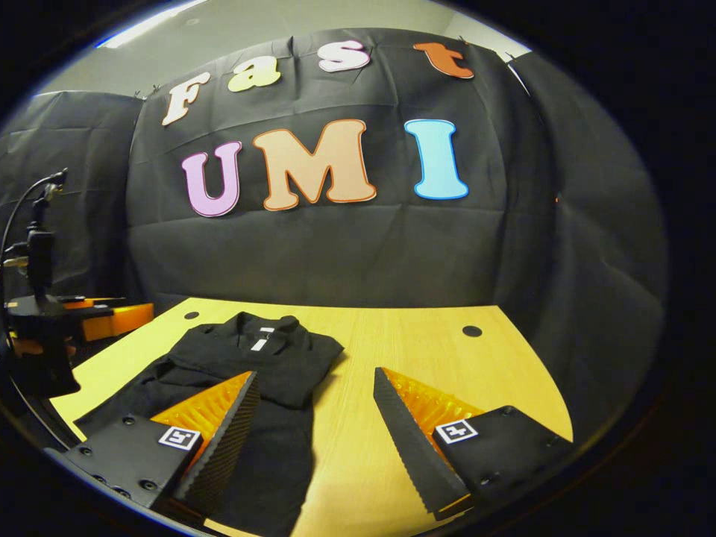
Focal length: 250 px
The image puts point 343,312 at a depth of 70 centimetres.
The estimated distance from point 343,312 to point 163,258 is 82 centimetres.
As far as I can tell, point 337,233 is 73 centimetres from the camera.
